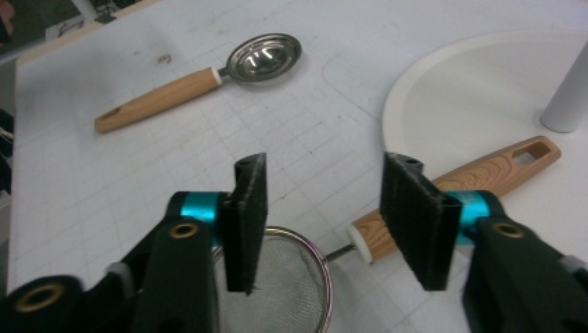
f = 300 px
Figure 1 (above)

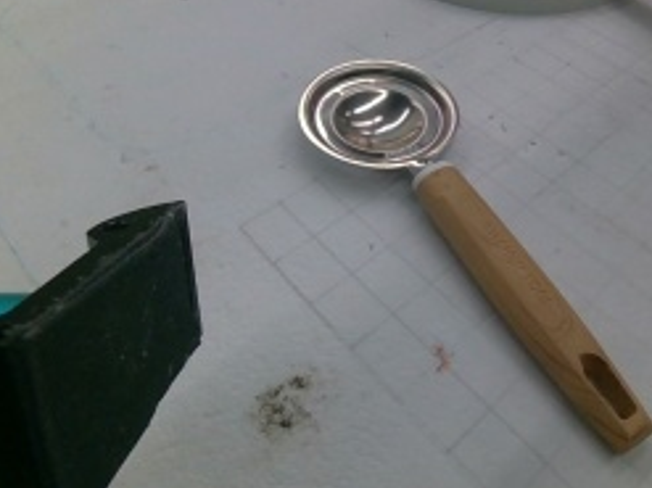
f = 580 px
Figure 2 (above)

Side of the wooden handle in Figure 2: right.
